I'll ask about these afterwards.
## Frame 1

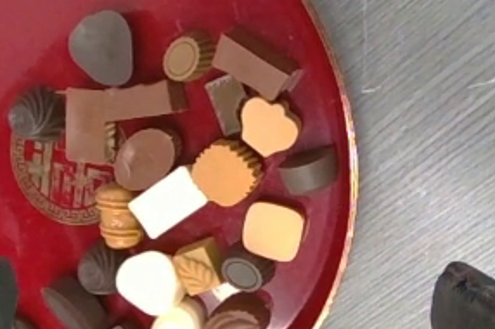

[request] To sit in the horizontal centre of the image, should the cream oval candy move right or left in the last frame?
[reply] right
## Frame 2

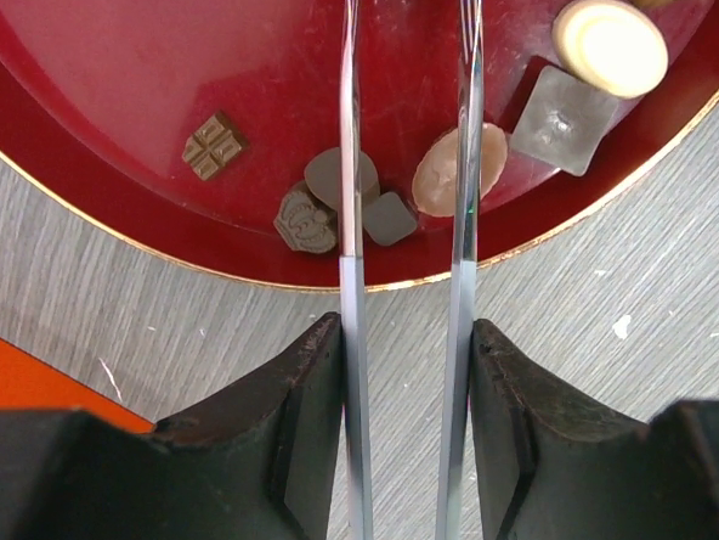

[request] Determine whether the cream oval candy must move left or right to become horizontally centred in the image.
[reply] left
